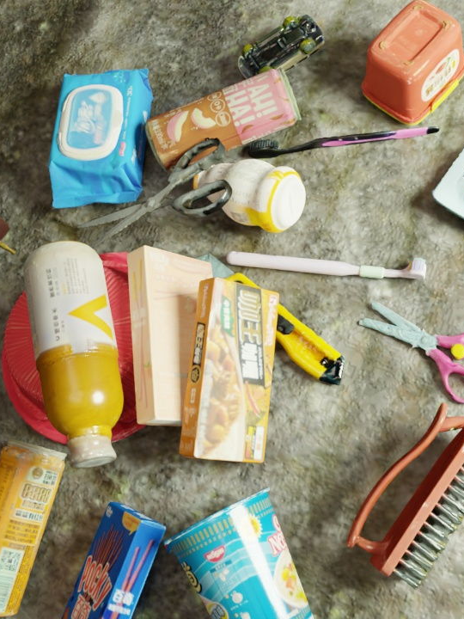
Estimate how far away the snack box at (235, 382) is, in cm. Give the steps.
Edges: (236, 282), (219, 460)
Actual span parallel to the image plane ≈ 15.6 cm
Apparent span = √((236 − 219)² + (460 − 282)²) = 179 px
Focal length ≈ 790 px
Distance from the camera = focal length × actual span / apparent span = 790 × 15.6 / 179 = 68.8 cm
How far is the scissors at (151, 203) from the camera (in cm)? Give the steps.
Edges: (93, 244), (225, 152)
Actual span parallel to the image plane ≈ 15.2 cm
Apparent span = √((225 − 93)² + (244 − 152)²) = 161 px
Distance from the camera = focal length × actual span / apparent span = 790 × 15.2 / 161 = 74.6 cm
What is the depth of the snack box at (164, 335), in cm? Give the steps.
Edges: (176, 253), (138, 423)
Actual span parallel to the image plane ≈ 15.6 cm
Apparent span = √((176 − 138)² + (423 − 253)²) = 174 px
Distance from the camera = focal length × actual span / apparent span = 790 × 15.6 / 174 = 70.8 cm
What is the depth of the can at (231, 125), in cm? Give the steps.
Edges: (152, 150), (293, 93)
Actual span parallel to the image plane ≈ 15.2 cm
Apparent span = √((293 − 152)² + (150 − 93)²) = 152 px
Distance from the camera = focal length × actual span / apparent span = 790 × 15.2 / 152 = 79.0 cm
